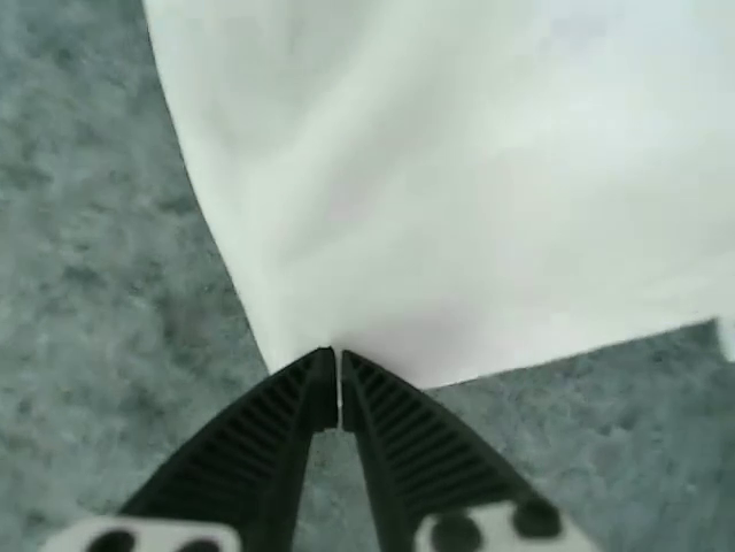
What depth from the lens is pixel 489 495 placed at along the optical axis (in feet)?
0.28

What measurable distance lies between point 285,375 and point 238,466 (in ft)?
0.09

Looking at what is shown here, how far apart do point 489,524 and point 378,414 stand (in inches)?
1.37

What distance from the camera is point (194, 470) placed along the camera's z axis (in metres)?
0.09

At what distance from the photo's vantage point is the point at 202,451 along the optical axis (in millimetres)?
95

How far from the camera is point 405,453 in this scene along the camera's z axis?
3.75 inches

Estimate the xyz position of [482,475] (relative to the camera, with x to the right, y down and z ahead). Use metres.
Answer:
(0.021, 0.035, 0.089)

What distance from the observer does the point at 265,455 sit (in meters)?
0.09

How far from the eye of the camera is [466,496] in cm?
8.6

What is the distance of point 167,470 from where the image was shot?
90 mm

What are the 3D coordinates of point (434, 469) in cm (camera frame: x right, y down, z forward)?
(1.4, 3.4, 9.1)

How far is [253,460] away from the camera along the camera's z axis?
93 mm

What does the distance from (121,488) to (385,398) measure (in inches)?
4.33

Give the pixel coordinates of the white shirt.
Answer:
[459, 173]
